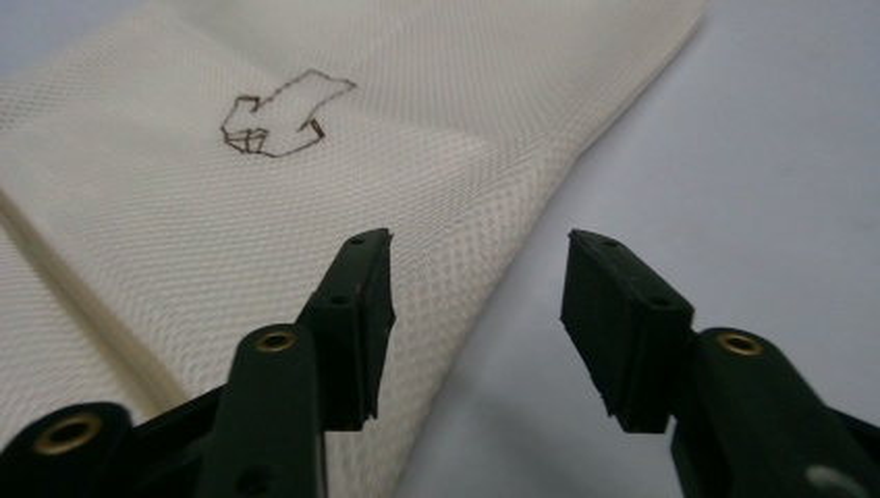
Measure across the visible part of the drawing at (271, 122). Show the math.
Physical span ≈ 6.7 cm
Edges: (224, 141), (352, 91)
Span in pixels = √((352 − 224)² + (141 − 91)²) = 137 px
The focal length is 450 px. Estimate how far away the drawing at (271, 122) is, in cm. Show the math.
Depth = focal length × physical span ÷ span in pixels = 450 × 6.7 ÷ 137 = 22.0 cm
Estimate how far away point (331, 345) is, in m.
0.074
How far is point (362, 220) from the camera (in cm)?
18.0
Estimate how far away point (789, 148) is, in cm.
17.5
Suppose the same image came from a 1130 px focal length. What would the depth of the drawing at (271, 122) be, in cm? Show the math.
Depth = focal length × physical span ÷ span in pixels = 1130 × 6.7 ÷ 137 = 55.3 cm
